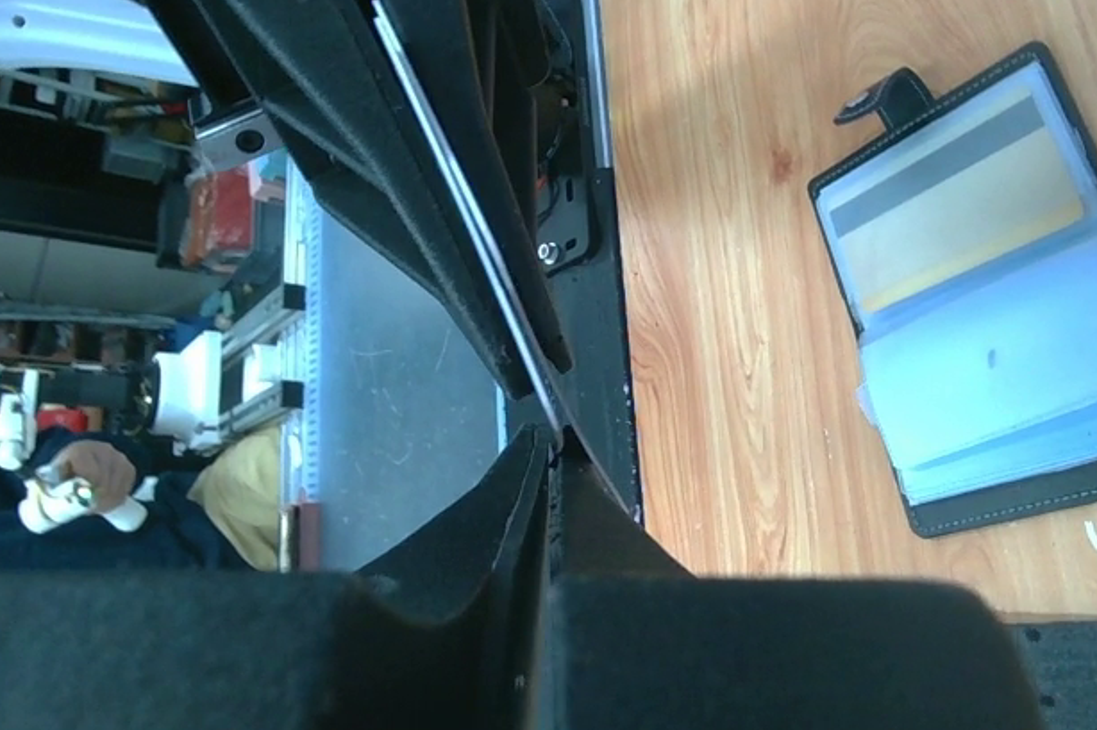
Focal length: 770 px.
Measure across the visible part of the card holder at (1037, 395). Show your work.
True size ≈ 17.4 cm
Edge pixels: (910, 69), (1082, 502)
Size in pixels = √((1082 − 910)² + (502 − 69)²) = 466 px
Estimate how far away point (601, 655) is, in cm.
3.1
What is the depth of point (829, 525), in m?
0.324
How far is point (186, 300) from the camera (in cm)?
428.2
